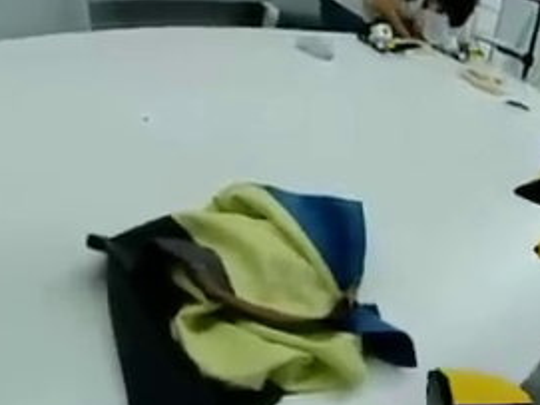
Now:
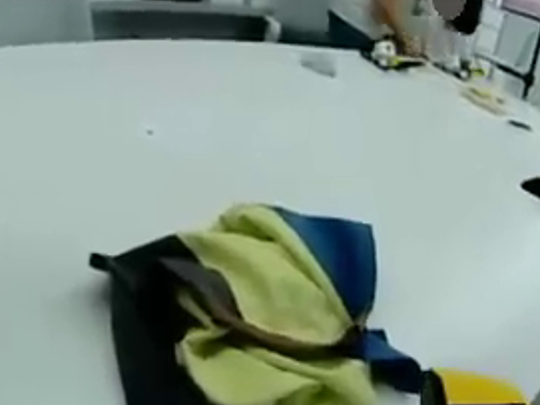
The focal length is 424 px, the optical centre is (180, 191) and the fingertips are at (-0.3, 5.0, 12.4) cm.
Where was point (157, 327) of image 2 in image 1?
[153, 303]
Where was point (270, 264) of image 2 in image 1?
[262, 241]
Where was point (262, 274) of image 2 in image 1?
[254, 251]
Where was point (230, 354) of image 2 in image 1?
[223, 328]
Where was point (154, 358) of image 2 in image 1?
[149, 333]
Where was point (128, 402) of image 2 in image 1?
[125, 376]
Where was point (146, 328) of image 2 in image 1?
[141, 305]
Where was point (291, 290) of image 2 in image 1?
[283, 266]
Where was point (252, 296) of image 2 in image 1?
[244, 272]
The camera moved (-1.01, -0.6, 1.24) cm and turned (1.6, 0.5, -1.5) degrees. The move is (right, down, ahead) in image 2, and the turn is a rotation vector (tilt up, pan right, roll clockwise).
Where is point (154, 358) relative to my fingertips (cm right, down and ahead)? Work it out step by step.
Match in image 1: (149, 333)
Lens distortion: small
With the camera's turn undone = (149, 333) rotated by (-1.6, -0.5, 1.5) degrees = (141, 345)
Shift in x = 141 - 154 = -13 px
Pixels from centre = 141 - 180 = -39 px
Depth = (focal length * move right - pixels from centre * move ahead) / shift = (424 * (-1.01) - (-39) * 1.24) / (-13) = (-428.24 - (-48.36)) / (-13) = -379.88 / (-13) = 29.2 cm
Right of the camera: about -1.9 cm
Down from the camera: about 12.2 cm
Offset = (right, down, depth) - fingertips = (-1.9, 12.2, 29.2) - (-0.3, 5.0, 12.4) = (-1.6, 7.2, 16.8) cm
Is that point where the fingertips would close? no
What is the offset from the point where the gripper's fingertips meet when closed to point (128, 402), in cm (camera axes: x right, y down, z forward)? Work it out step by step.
Match in image 1: (125, 376)
Lens distortion: large, but it has little effect on this depth
With the camera's turn undone = (125, 376) rotated by (-1.6, -0.5, 1.5) degrees = (115, 389)
Shift in x = 115 - 128 = -13 px
Pixels from centre = 115 - 180 = -65 px
Depth = (focal length * move right - pixels from centre * move ahead) / shift = (424 * (-1.01) - (-65) * 1.24) / (-13) = (-428.24 - (-80.6)) / (-13) = -347.64 / (-13) = 26.7 cm
Right of the camera: about -3.6 cm
Down from the camera: about 14.6 cm
Offset = (right, down, depth) - fingertips = (-3.6, 14.6, 26.7) - (-0.3, 5.0, 12.4) = (-3.3, 9.6, 14.3) cm
Is that point where the fingertips would close? no
